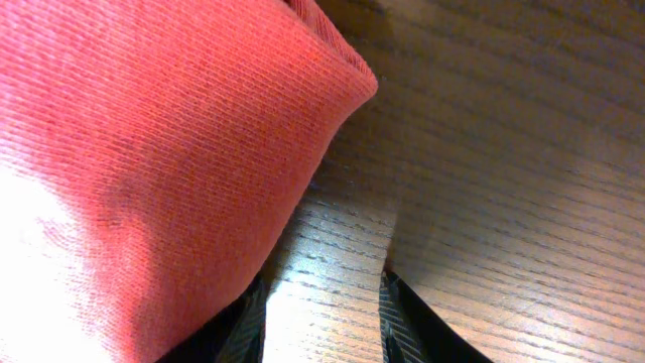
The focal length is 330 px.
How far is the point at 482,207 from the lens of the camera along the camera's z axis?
3.30 inches

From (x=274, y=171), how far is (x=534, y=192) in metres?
0.065

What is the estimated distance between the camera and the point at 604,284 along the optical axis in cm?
9.4

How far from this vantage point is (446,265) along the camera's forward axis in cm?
9.2

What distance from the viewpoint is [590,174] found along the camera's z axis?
0.261 feet

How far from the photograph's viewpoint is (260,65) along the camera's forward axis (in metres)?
0.063

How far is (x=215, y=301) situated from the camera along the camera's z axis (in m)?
0.076

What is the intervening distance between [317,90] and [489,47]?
1.46 inches

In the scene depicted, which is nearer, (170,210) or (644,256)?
(170,210)

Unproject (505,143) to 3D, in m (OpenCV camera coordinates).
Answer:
(0.044, -0.009, 0.076)

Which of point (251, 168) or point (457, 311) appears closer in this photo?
point (251, 168)

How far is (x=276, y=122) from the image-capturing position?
0.068 m

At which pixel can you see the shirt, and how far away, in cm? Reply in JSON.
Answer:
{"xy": [151, 151], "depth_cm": 6.5}

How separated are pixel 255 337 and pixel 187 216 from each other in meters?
0.037

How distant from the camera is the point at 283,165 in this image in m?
0.072

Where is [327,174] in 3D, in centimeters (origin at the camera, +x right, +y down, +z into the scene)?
(0.2, -0.1, 8.1)

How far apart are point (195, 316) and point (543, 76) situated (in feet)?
0.305
